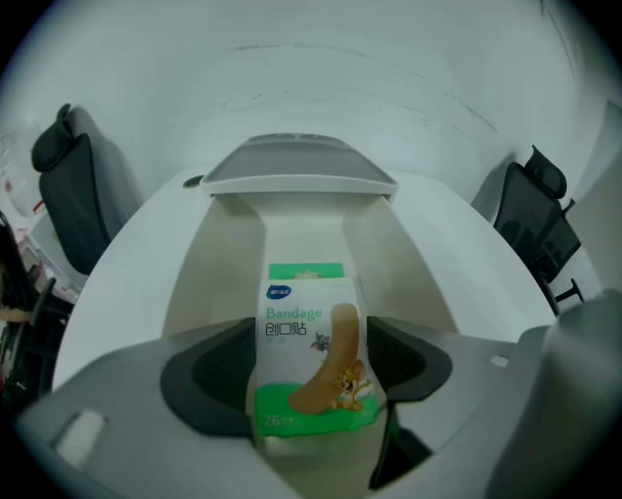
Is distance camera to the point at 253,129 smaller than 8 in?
no
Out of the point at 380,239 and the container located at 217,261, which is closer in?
the container located at 217,261
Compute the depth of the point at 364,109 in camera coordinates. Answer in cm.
31.5 cm
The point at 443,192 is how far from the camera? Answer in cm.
37.4 cm
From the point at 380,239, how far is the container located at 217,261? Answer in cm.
15.1 cm
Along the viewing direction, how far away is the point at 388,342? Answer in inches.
2.5 in
